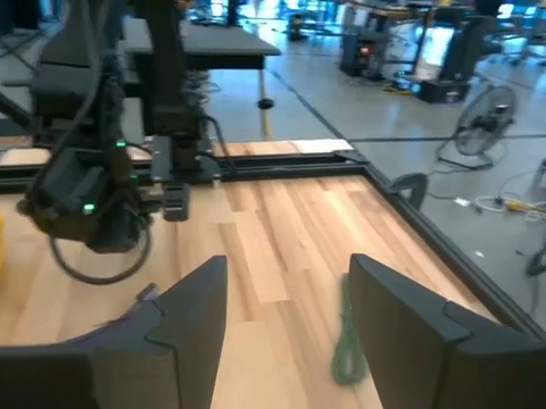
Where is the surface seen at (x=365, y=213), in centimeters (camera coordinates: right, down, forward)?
(16.4, 1.5, 66.5)

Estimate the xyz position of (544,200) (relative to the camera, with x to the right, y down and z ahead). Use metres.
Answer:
(1.838, -0.027, 2.568)

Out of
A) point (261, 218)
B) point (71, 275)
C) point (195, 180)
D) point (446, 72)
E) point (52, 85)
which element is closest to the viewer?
point (52, 85)

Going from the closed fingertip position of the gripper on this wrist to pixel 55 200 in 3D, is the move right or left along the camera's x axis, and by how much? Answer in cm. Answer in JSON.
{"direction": "left", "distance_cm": 19.7}

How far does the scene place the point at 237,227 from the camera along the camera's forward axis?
590 mm

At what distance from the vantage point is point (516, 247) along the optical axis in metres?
2.082

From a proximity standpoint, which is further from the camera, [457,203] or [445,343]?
[457,203]

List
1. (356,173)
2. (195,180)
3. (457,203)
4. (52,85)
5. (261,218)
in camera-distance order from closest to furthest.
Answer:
(52,85), (261,218), (195,180), (356,173), (457,203)

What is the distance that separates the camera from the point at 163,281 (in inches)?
18.86

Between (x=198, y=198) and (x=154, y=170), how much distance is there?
102 millimetres

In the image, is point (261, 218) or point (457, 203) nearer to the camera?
point (261, 218)

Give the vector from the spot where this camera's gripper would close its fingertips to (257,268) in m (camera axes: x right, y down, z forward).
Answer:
(-0.028, 0.071, 0.406)

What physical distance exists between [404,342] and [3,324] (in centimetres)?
47.4

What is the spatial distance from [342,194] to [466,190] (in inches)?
88.62

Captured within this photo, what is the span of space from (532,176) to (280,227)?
3.027 m

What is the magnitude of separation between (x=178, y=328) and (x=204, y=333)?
1.1cm

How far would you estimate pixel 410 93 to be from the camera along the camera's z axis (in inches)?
178.22

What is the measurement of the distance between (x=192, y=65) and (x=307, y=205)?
0.661m

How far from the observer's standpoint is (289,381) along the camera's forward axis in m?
0.379

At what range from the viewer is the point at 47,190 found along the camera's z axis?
1.010 ft

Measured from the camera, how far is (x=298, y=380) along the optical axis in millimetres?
382

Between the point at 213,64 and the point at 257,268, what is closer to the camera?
the point at 257,268

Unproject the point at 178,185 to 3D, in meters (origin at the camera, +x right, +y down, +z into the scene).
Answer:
(-0.132, -0.026, 0.507)

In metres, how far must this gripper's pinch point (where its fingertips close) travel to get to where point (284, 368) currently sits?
0.322

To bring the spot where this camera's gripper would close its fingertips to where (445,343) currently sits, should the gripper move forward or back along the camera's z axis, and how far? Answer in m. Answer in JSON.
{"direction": "back", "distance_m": 0.047}

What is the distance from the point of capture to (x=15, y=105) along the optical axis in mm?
555

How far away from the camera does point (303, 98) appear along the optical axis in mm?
4082
